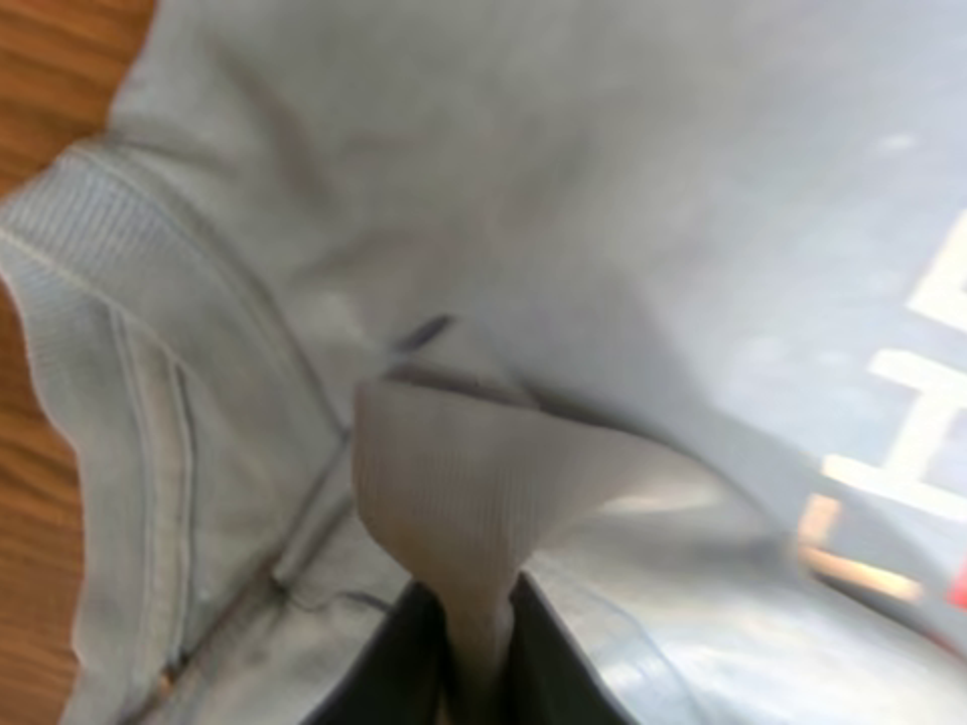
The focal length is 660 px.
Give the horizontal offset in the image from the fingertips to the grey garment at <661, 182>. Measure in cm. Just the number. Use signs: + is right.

3.5

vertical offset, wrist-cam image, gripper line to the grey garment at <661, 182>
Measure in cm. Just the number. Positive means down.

-4.9

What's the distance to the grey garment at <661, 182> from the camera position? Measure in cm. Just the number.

12.3

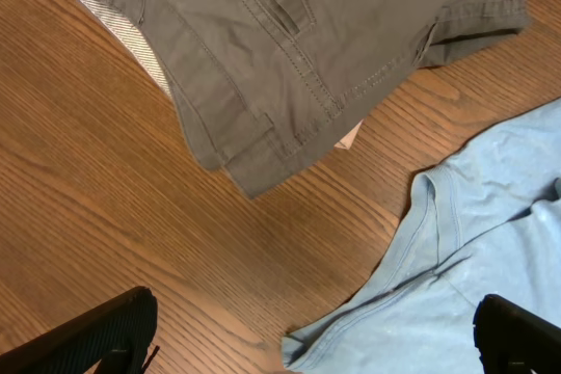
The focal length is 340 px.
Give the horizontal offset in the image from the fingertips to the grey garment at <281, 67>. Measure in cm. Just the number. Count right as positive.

-2.6

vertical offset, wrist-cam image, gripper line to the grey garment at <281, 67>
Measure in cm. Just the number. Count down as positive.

-4.4

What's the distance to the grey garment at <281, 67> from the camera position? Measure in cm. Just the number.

23.8

